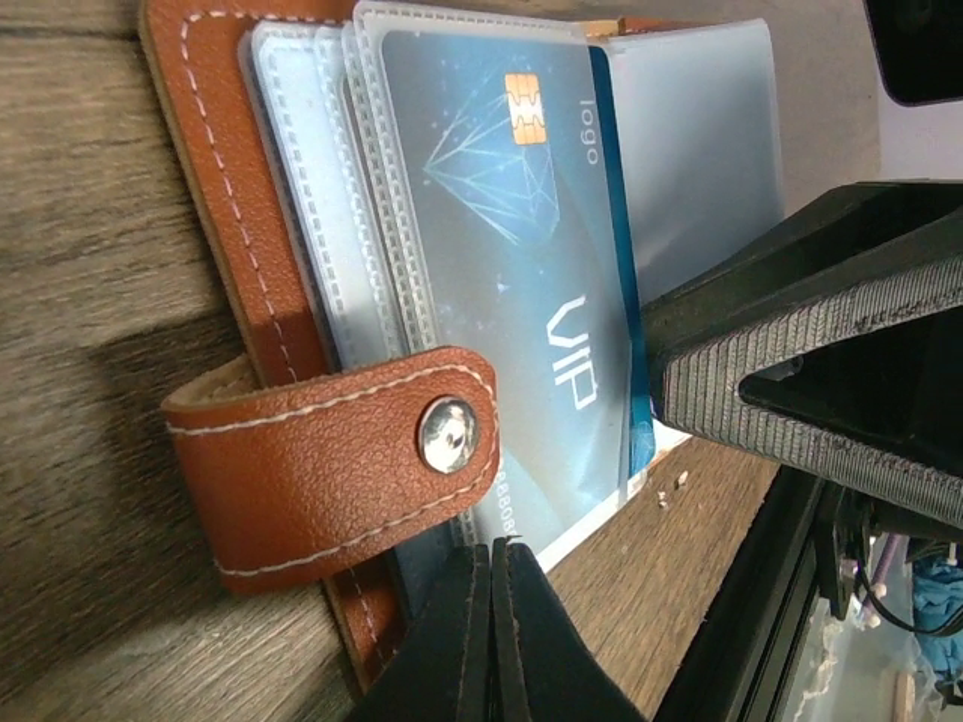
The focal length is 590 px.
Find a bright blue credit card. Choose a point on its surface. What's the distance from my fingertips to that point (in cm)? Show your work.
Where the fingertips would meet: at (491, 580), depth: about 9.5 cm
Bright blue credit card: at (497, 113), depth: about 9.1 cm
Forward = object depth - fingertip depth = 9.1 - 9.5 = -0.4 cm
Right of the fingertips: about 0.1 cm
Down from the fingertips: about -7.4 cm
Total distance = sqrt(forward^2 + right^2 + down^2) = sqrt((-0.4)^2 + 0.1^2 + (-7.4)^2) = 7.4 cm
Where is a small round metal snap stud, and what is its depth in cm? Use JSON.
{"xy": [449, 421], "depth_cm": 7.3}
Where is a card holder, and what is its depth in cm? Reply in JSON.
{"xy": [309, 480], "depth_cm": 6.1}
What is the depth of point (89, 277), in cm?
6.2
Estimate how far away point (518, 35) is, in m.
0.093
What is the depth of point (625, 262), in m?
0.118
